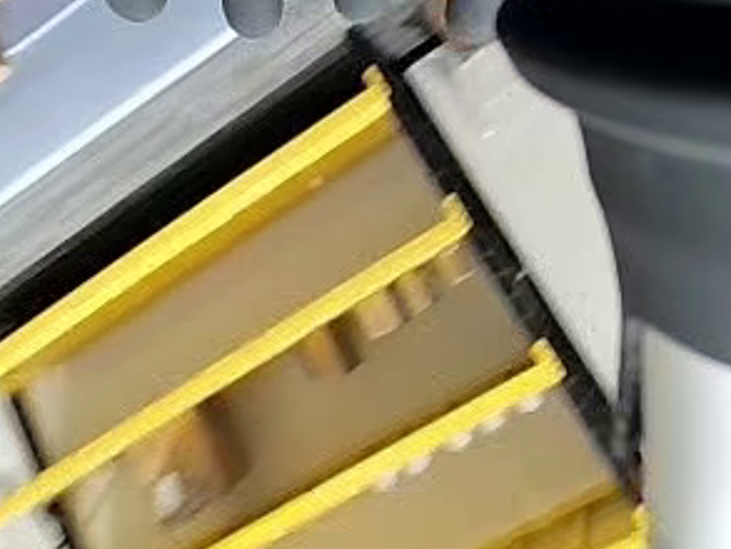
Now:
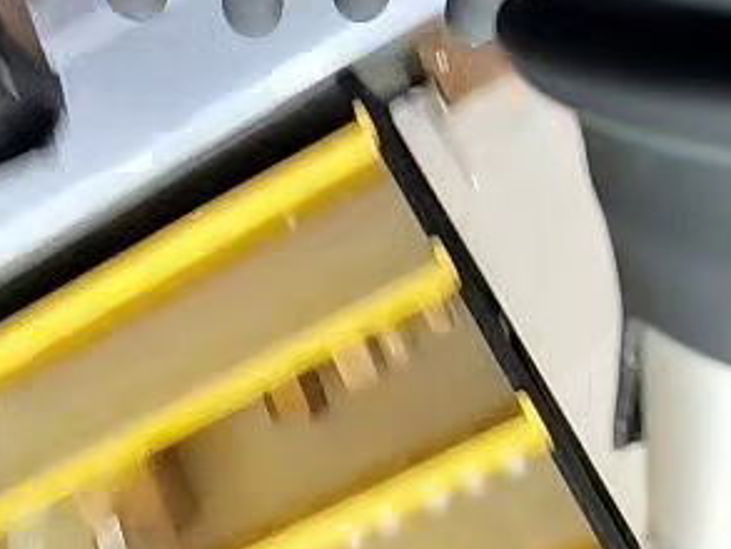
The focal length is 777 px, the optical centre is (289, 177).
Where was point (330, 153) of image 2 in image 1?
[349, 116]
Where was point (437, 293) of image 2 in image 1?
[456, 245]
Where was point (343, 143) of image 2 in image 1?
[359, 107]
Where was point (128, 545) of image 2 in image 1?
[186, 497]
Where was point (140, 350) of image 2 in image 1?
[185, 318]
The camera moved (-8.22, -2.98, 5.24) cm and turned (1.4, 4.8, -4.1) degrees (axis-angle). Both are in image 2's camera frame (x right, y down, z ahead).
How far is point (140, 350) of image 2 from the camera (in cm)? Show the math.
Same point in image 1: (185, 318)
Lens distortion: small
Corrected for the turn = (185, 318) rotated by (-1.4, -4.8, 4.1) degrees = (106, 330)
Disparity in x = 106 - 140 = -34 px
Pixels from centre = 106 - 289 = -183 px
Depth = (focal length * move right - pixels from centre * move ahead) / disparity = (777 * (-8.22) - (-183) * 5.24) / (-34) = (-6386.94 - (-958.92)) / (-34) = -5428.02 / (-34) = 159.6 cm
